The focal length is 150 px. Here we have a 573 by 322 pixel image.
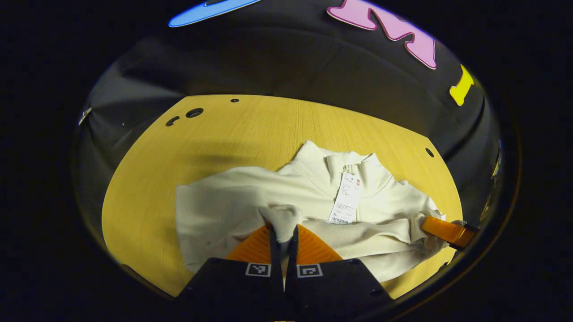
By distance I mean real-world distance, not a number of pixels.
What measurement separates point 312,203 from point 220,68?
1.457ft

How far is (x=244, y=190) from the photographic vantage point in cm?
17.7

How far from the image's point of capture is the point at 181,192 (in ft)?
0.53

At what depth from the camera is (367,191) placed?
0.689 feet

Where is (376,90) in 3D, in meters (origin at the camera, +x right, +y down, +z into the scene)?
(0.249, -0.229, 0.288)

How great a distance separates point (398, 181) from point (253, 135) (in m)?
0.32

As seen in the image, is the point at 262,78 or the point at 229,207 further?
the point at 262,78

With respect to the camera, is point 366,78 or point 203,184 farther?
point 366,78

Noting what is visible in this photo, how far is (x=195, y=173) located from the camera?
0.20 m

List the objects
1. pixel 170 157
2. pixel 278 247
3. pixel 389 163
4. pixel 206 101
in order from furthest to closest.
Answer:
pixel 206 101 → pixel 389 163 → pixel 170 157 → pixel 278 247

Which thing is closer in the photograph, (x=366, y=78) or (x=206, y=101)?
(x=366, y=78)

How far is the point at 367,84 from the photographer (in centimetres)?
27.7

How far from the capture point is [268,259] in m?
0.07

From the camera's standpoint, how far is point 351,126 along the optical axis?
1.146ft

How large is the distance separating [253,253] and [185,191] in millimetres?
150

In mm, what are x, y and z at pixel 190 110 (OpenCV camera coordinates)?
(-284, -179, 331)

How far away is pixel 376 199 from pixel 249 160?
230 millimetres

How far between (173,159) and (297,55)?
372mm

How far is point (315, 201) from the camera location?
0.634ft

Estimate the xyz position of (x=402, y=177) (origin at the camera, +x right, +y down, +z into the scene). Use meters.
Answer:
(0.271, 0.037, 0.250)

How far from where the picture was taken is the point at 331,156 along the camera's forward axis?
24.4cm

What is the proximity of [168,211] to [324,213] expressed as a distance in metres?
0.23

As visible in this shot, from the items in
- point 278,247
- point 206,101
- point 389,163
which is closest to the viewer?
point 278,247
